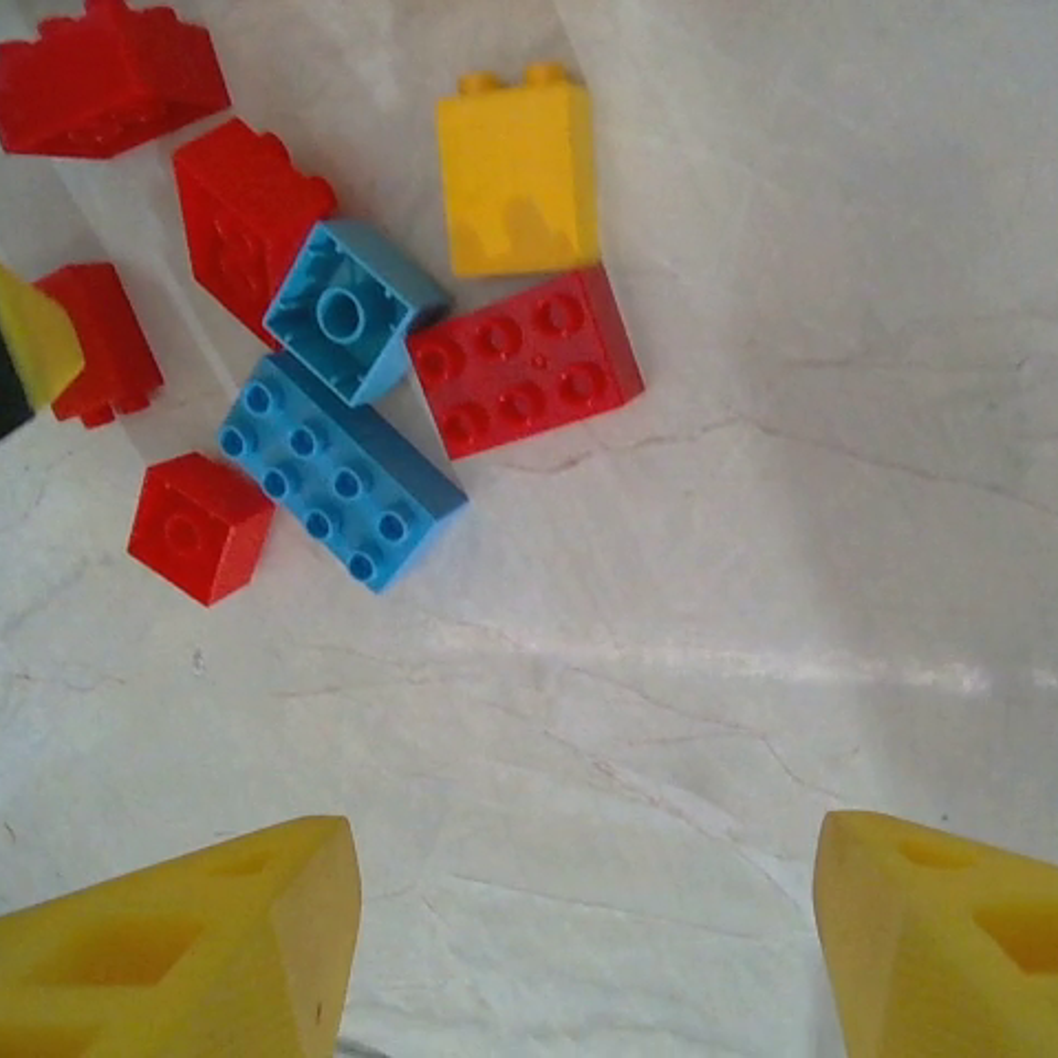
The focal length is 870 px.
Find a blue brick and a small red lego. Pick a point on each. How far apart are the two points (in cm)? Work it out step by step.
Blue brick: at (362, 490), depth ≈ 22.0 cm
Small red lego: at (199, 530), depth ≈ 24.6 cm
Offset across the image ≈ 5.4 cm
Depth offset = 24.6 − 22.0 = 2.6 cm
Straight-line distance = √(offset across the image² + depth offset²) = √(5.4² + 2.6²) = 6.0 cm
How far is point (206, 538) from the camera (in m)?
0.246
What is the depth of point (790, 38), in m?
0.177
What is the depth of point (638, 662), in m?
0.237
